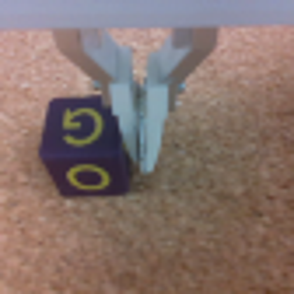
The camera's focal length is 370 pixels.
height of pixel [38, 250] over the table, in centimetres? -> 0.0 cm
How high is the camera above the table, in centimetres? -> 16.5 cm
